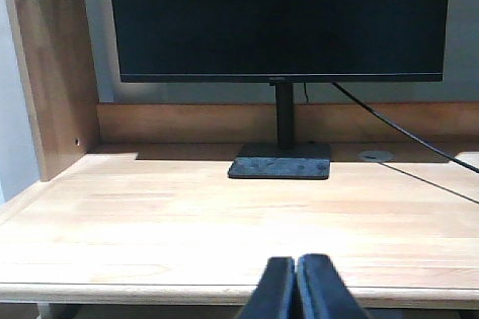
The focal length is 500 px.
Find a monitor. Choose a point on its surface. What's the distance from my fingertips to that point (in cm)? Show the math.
Where the fingertips would meet: at (299, 291), depth ≈ 12.0 cm
Monitor: at (278, 11), depth ≈ 81.5 cm
Ahead = object depth − fingertip depth = 81.5 − 12.0 = 69.5 cm
Right of the fingertips ≈ -3.3 cm
Down from the fingertips ≈ -28.3 cm
Straight-line distance = √(ahead² + right² + down²) = √(69.5² + (-3.3)² + (-28.3)²) = 75.1 cm
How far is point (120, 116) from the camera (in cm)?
103.5
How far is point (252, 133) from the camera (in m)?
1.034
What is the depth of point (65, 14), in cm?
89.4
